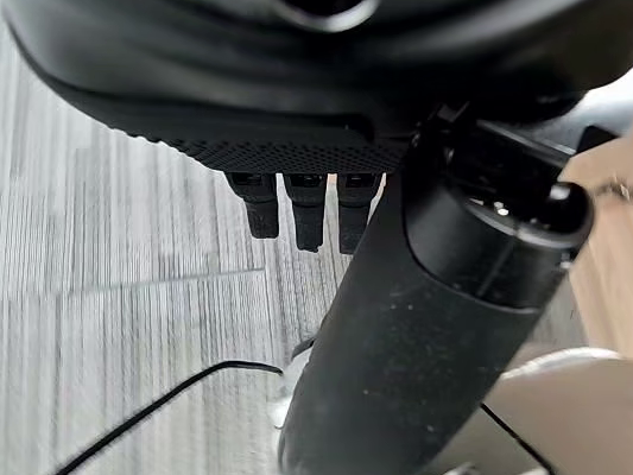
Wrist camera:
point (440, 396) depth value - 0.069 m
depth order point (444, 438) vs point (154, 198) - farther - point (154, 198)
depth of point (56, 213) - 0.657 m
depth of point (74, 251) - 0.638 m
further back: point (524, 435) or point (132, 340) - point (132, 340)
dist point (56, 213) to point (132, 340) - 0.264 m
